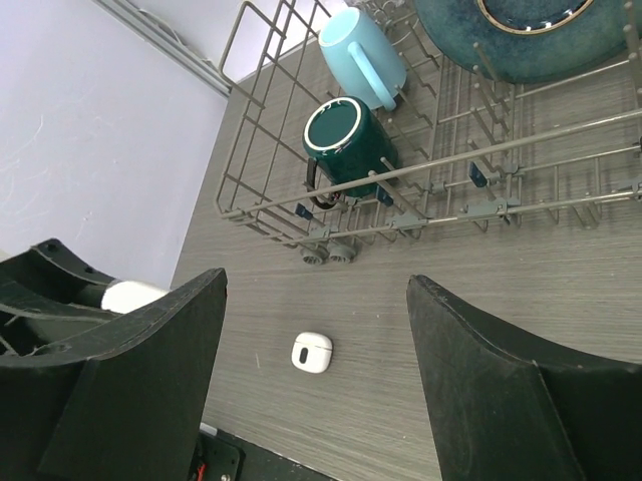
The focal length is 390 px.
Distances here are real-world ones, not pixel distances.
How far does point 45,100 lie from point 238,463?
2.284ft

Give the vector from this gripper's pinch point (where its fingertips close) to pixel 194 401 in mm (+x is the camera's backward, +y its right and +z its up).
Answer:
(34, -35, -30)

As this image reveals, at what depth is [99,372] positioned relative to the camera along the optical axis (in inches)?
2.63

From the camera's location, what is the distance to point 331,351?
454mm

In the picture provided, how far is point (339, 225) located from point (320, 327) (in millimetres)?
135

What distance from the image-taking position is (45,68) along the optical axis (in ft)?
2.31

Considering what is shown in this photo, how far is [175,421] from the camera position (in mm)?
101

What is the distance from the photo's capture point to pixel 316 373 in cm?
45.0

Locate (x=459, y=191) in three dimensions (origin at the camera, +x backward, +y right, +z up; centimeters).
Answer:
(-42.3, 14.8, 5.2)

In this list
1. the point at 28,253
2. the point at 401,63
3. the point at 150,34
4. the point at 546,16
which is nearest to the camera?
the point at 28,253

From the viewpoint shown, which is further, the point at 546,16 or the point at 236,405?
the point at 236,405

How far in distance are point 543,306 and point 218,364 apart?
0.45 metres

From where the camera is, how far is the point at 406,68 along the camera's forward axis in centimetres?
53.0

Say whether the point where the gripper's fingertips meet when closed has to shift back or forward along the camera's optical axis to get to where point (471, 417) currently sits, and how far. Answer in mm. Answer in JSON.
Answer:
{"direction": "back", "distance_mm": 62}

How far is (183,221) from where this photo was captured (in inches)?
35.11

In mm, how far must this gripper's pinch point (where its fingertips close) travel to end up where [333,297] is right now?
346

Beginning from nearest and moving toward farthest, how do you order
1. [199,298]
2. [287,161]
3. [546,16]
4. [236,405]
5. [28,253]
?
[199,298], [28,253], [546,16], [236,405], [287,161]

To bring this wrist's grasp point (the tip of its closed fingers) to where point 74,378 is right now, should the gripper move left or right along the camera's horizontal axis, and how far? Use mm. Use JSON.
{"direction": "left", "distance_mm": 36}

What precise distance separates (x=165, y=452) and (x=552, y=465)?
8.4cm

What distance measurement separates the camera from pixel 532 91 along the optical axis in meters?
0.38

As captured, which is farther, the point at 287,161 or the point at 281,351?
the point at 287,161

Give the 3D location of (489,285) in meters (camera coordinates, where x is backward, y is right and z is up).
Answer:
(-0.371, 0.158, -0.043)

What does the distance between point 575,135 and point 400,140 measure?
0.642 ft

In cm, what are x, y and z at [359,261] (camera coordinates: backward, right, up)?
(-48.5, 4.6, -2.6)

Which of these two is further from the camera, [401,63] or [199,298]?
[401,63]

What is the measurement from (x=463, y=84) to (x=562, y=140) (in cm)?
14.4

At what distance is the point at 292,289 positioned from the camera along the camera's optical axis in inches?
21.42
